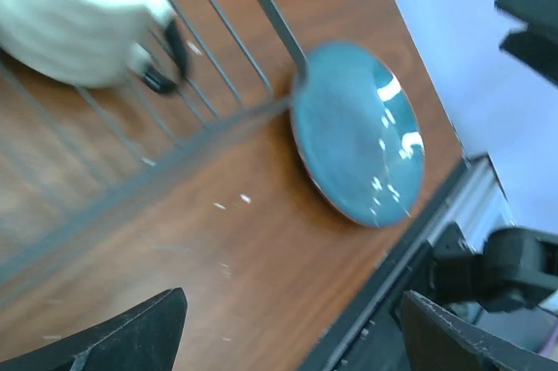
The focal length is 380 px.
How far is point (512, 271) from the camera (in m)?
0.392
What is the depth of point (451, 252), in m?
0.539
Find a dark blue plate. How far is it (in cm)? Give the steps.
Location: (357, 135)
Edge pixels: (315, 50), (400, 220)
Span in the image = √((400 - 315)² + (220 - 50)²) = 190 px
True span ≈ 20.7 cm
Distance = focal length · true span / span in the image = 380 · 20.7 / 190 = 41.4 cm
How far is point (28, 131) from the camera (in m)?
0.241
